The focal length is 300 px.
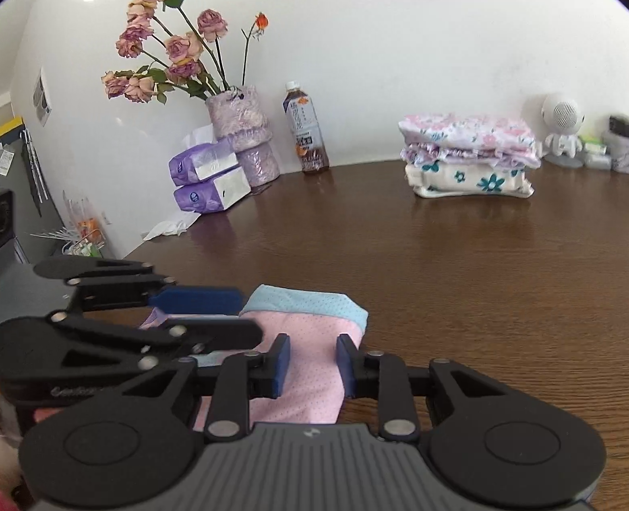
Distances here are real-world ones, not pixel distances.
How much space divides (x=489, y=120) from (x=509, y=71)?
0.219 meters

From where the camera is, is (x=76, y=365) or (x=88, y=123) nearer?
(x=76, y=365)

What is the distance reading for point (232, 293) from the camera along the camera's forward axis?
0.187 metres

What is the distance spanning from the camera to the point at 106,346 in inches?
4.26

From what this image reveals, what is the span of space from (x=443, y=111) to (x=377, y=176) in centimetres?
20.6

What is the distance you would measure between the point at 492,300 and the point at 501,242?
90 millimetres

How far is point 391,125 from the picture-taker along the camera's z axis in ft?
1.898

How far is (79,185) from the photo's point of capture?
4.618ft

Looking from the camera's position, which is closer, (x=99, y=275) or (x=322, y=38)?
(x=99, y=275)

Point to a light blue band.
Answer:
[305,303]

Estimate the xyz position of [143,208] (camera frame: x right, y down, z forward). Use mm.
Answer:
(-773, -221, 1192)

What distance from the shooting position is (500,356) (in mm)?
158

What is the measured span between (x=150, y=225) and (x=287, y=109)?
978 mm

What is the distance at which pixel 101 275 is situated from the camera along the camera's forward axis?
15.9 centimetres

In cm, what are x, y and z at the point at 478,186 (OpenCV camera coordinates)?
(21.1, -9.1, 34.1)

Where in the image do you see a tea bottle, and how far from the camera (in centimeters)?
(305, 128), 60.1 centimeters

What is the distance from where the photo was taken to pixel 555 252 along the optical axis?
0.714 feet

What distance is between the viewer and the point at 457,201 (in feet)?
1.166

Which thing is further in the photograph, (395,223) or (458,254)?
(395,223)
